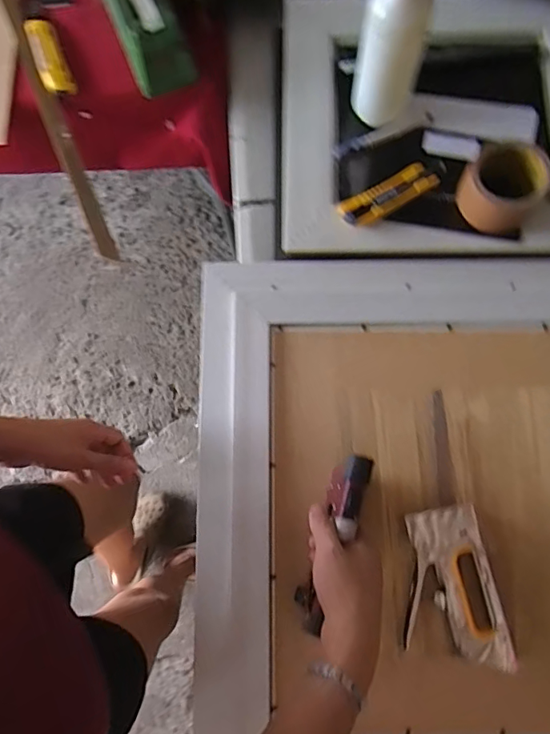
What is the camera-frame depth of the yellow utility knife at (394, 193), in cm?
61.0
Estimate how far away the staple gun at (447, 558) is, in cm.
53.0
